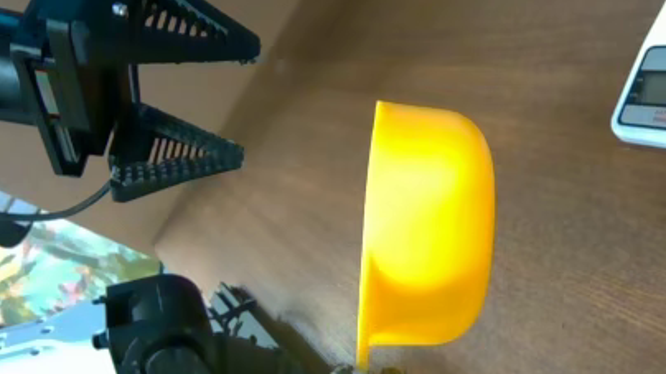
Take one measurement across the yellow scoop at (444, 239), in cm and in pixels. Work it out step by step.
Real size ≈ 2.4 cm
Opposite edges: (365, 234), (491, 243)
Apparent size = √((491 − 365)² + (243 − 234)²) = 126 px
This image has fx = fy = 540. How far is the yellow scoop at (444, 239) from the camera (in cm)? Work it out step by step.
Depth = focal length × real size ÷ apparent size = 540 × 2.4 ÷ 126 = 10.3 cm
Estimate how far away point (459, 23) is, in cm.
55.6
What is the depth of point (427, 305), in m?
0.10
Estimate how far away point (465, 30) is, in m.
0.54
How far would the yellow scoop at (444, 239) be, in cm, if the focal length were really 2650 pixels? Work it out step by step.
Depth = focal length × real size ÷ apparent size = 2650 × 2.4 ÷ 126 = 50.5 cm
